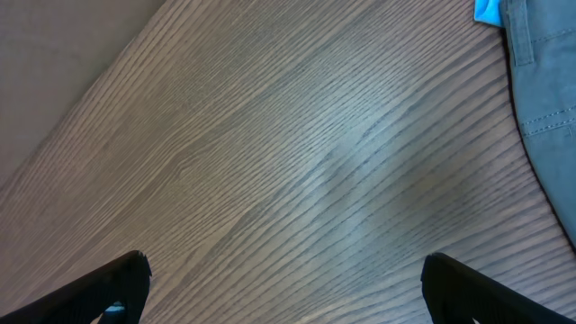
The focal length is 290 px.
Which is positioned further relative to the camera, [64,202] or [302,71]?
[64,202]

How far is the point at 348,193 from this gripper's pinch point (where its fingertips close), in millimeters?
187

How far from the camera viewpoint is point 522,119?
0.218m

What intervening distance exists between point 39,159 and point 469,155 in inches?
21.10

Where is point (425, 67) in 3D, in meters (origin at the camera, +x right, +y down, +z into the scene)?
(0.119, -0.080, 0.247)

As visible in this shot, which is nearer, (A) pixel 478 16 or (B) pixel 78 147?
(A) pixel 478 16

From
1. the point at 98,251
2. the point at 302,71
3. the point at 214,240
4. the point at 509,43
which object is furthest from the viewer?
the point at 98,251

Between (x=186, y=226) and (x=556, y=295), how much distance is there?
34.0cm

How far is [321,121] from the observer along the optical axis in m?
0.278

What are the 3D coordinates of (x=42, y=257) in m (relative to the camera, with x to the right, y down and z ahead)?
(-0.353, 0.141, 0.421)

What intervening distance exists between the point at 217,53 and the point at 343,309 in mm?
290

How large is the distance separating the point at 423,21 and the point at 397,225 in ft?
0.582

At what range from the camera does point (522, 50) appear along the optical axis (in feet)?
0.702

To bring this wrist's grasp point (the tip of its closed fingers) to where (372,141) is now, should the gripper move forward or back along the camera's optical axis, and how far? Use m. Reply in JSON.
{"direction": "forward", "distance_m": 0.169}

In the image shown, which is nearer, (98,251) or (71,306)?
(71,306)

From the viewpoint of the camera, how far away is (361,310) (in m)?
0.271

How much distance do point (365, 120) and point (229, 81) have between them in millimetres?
147

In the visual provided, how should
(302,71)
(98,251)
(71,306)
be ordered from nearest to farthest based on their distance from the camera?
(71,306)
(302,71)
(98,251)

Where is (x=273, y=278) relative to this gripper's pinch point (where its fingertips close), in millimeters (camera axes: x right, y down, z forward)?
(-12, 86, 205)

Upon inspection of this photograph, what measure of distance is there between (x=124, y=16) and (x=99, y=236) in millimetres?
275

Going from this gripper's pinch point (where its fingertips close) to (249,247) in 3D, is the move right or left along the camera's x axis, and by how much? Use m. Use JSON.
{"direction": "left", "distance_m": 0.037}

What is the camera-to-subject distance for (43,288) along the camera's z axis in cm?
42.2

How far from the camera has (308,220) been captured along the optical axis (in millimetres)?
286

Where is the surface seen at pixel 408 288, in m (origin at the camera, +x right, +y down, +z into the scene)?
(0.109, 0.113, 0.257)

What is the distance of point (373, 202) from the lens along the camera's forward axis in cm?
26.5

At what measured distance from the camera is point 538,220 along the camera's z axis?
0.224 m

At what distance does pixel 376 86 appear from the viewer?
26.1 cm
